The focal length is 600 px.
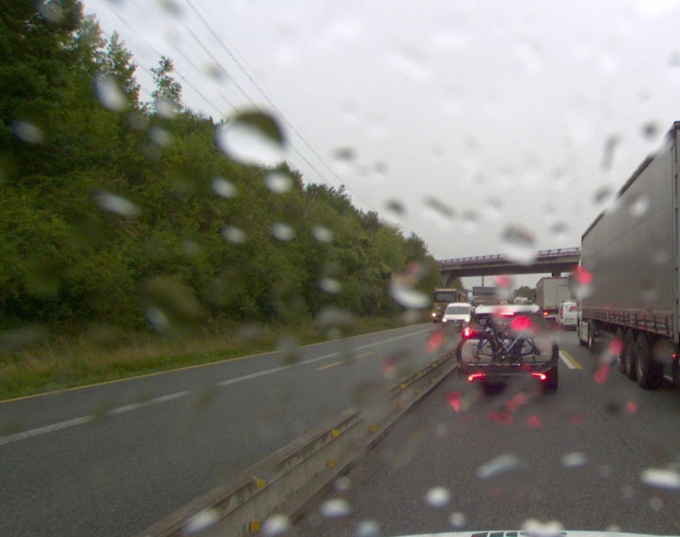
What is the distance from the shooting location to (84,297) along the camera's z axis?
20.2 meters

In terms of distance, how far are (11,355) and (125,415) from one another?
336 inches

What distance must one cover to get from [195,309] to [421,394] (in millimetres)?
16796

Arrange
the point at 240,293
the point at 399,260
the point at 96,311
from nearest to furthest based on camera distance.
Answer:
1. the point at 96,311
2. the point at 240,293
3. the point at 399,260

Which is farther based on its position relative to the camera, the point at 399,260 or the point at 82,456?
the point at 399,260

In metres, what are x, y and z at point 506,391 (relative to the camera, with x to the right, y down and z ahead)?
(2.65, 1.93, 9.08)

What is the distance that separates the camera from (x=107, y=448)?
24.6ft

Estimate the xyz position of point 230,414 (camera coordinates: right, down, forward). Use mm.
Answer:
(-1472, 2141, 9500)

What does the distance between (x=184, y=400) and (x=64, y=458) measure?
155 inches

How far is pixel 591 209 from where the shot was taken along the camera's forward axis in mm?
7432

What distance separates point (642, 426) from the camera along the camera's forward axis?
22.5 ft

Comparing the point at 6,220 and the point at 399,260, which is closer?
the point at 6,220

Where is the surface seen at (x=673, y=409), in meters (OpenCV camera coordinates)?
(4.43, 1.86, 7.05)

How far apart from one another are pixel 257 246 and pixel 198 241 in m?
2.83

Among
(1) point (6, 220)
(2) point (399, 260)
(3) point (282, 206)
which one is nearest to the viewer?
(1) point (6, 220)

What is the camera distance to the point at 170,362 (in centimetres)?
1807

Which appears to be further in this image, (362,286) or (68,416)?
(362,286)

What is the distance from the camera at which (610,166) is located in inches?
294

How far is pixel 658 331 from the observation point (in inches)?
282

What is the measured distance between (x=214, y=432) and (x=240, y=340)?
50.8ft

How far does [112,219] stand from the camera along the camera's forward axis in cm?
2381

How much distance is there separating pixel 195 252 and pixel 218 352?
635cm

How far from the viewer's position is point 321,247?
129 ft
